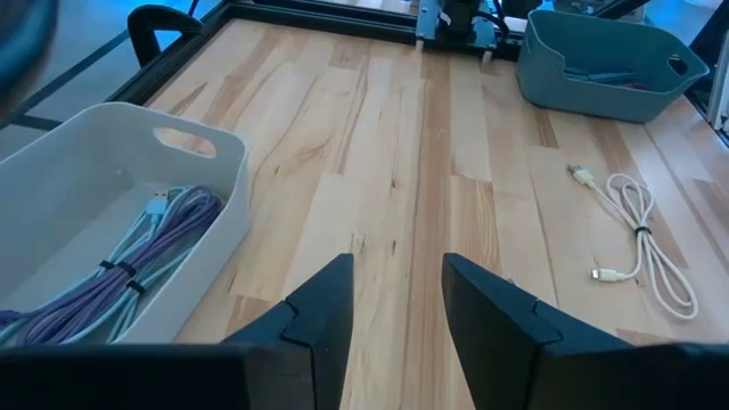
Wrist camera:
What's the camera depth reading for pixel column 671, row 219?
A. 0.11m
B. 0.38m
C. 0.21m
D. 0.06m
B
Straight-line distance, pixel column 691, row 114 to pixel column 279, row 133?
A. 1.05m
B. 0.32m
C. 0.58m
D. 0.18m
C
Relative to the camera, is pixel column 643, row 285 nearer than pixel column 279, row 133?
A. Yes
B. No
A
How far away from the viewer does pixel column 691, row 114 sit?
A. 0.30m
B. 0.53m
B
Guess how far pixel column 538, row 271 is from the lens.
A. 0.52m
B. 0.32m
B
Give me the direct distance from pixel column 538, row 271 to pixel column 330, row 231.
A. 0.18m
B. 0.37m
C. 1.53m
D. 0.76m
A
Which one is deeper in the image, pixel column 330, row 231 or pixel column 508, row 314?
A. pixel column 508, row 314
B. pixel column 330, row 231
B
